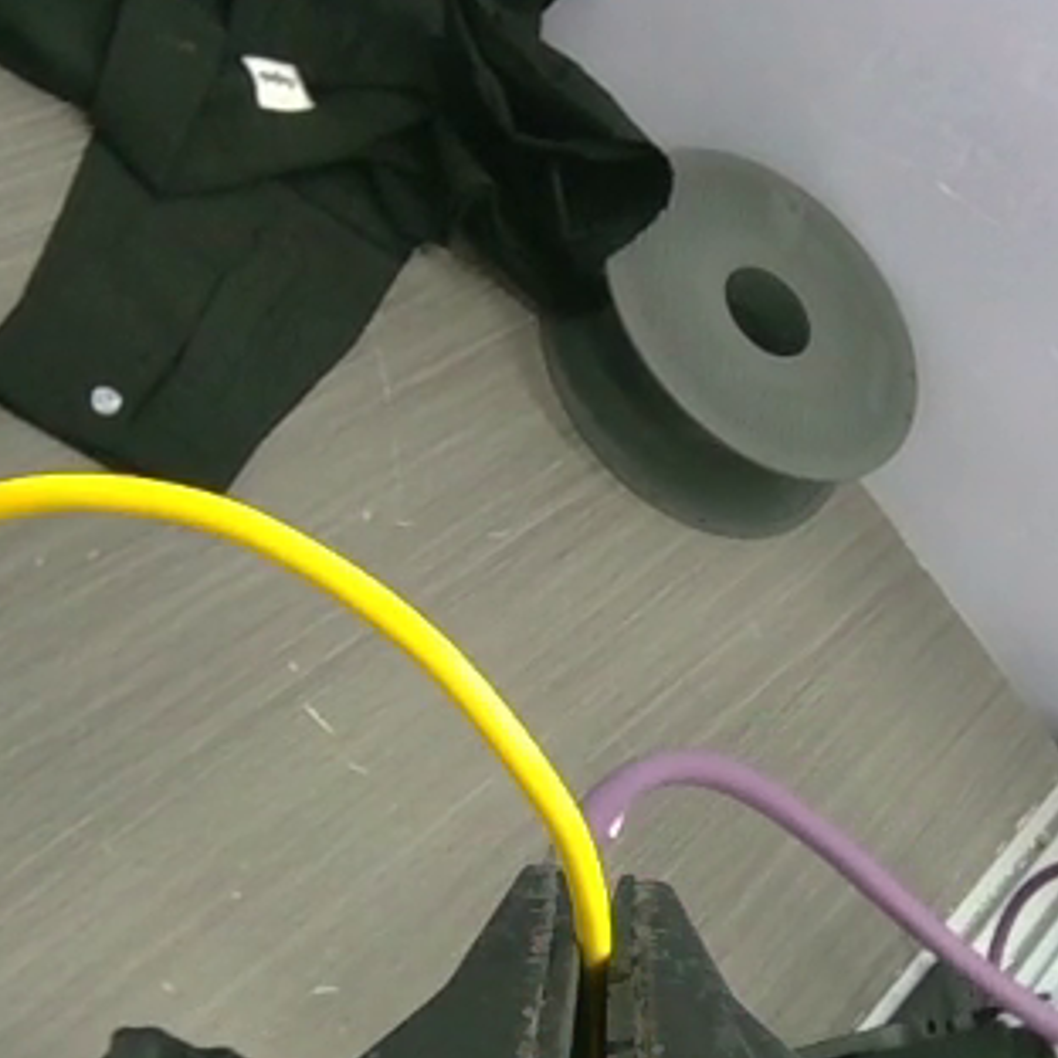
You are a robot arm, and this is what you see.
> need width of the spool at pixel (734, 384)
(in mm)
~174 millimeters
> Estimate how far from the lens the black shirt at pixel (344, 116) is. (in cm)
~70.8 centimeters
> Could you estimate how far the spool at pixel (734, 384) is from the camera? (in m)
~0.729 meters
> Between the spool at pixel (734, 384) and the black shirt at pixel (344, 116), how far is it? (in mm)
~229 millimeters
